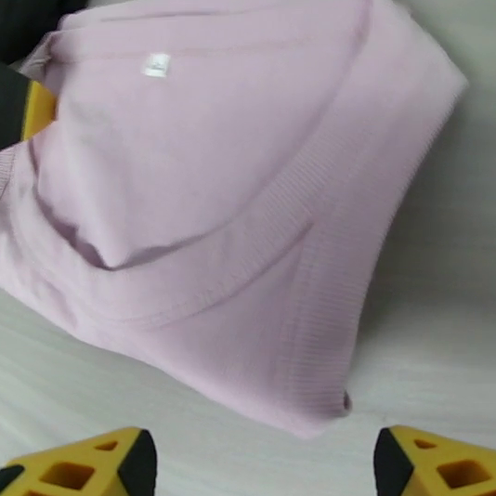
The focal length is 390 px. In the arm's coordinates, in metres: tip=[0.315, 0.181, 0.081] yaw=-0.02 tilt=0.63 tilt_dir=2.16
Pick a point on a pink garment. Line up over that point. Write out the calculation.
Pink garment: at (195, 221)
Going straight down, the gripper lands at: (330, 391)
Error right in the image ~ -0.065 m
Error up in the image ~ 0.067 m
Image right, in the arm's axes = (cos(yaw), sin(yaw)) = (cos(-0.02), sin(-0.02)) = (1.000, -0.020)
Image up, in the arm's axes = (-sin(yaw), cos(yaw)) = (0.020, 1.000)
Move = error right * image right + error up * image up = -0.065 * (1.000, -0.020) + 0.067 * (0.020, 1.000) = (-0.064, 0.068) m
Target = tip + move = (0.315, 0.181) + (-0.064, 0.068) = (0.251, 0.249) m
Length of the move = sqrt((-0.064)**2 + 0.068**2) = 0.093 m
Lined up to begin with (within 0.02 m)? 0.093 >= 0.02, so no
